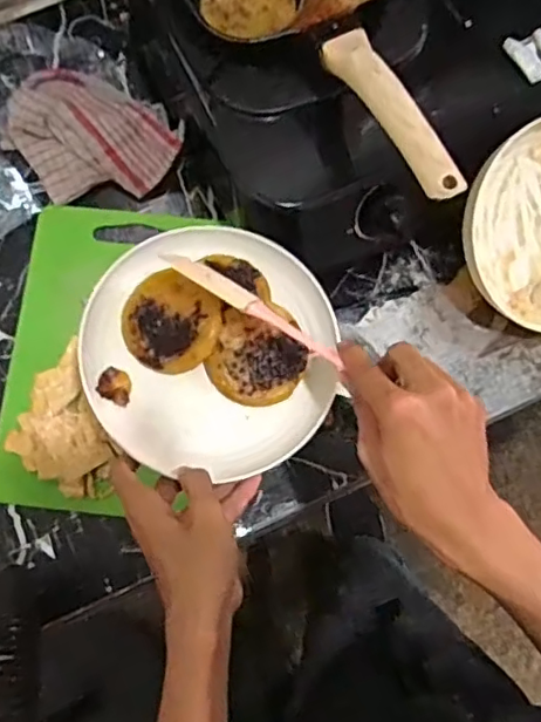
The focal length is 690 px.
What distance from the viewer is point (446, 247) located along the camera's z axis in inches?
27.45

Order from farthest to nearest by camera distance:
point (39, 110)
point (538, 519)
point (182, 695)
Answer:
point (538, 519)
point (39, 110)
point (182, 695)

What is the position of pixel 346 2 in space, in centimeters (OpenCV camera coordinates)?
(6.0, -28.9, 57.9)

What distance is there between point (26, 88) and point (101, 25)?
0.396 feet

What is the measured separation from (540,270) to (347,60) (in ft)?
0.922

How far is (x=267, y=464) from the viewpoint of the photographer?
0.504 meters

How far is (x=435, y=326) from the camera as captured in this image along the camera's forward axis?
676 millimetres

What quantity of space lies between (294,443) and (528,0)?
524 mm

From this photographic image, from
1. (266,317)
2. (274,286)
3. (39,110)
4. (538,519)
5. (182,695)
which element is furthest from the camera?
(538,519)

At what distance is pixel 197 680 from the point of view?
397 millimetres

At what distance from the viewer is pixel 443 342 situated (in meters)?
0.673

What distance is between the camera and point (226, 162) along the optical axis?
0.623m

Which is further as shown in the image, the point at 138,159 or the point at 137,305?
the point at 138,159

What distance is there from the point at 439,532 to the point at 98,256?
426 millimetres

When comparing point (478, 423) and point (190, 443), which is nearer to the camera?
point (478, 423)

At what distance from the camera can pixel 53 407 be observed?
1.992 feet

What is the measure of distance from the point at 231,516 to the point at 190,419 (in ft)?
0.272

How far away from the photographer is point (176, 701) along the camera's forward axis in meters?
0.393

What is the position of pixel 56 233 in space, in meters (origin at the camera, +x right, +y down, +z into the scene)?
(-0.211, -0.124, 0.670)

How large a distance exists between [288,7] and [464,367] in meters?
0.351

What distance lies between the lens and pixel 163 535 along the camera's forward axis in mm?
425

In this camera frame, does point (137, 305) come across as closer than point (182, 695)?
No

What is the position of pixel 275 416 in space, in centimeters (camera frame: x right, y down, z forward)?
(0.3, 4.3, 52.2)
